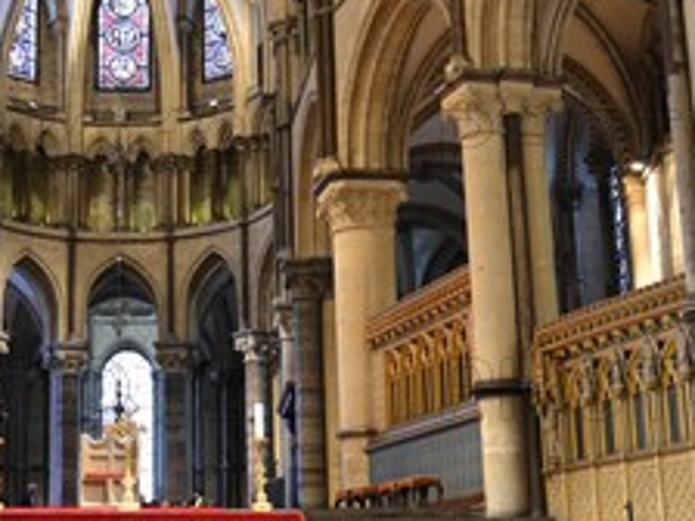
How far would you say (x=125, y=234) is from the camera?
34826 mm

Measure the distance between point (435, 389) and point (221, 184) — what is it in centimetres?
1622

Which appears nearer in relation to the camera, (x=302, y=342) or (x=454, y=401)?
(x=454, y=401)

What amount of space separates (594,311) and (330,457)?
9102 mm

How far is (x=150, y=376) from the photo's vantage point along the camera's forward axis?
38.7 metres

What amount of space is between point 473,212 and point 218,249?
17266mm

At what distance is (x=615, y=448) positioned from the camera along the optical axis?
15.3m

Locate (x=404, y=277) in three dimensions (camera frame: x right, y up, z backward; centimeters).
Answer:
(136, -41, -3595)

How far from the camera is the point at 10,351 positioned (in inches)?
1476

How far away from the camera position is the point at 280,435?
1072 inches

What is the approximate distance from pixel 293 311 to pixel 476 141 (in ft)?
27.5

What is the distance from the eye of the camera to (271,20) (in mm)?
29208

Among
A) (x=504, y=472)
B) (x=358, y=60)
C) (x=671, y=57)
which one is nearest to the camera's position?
(x=671, y=57)

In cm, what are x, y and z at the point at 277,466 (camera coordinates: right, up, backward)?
(-139, -406, -2848)

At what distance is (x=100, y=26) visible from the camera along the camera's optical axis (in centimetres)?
3639

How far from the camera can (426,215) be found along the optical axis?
3351cm

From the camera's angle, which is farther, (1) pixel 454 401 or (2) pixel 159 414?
(2) pixel 159 414

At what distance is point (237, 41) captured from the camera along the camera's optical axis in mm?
34142

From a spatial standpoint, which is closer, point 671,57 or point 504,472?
point 671,57

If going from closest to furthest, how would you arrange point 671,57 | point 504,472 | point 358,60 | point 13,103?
point 671,57
point 504,472
point 358,60
point 13,103

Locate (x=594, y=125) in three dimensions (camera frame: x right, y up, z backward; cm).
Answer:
(417, 233, -2551)

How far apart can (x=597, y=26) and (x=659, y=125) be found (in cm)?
184

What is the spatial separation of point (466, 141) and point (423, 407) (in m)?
4.09
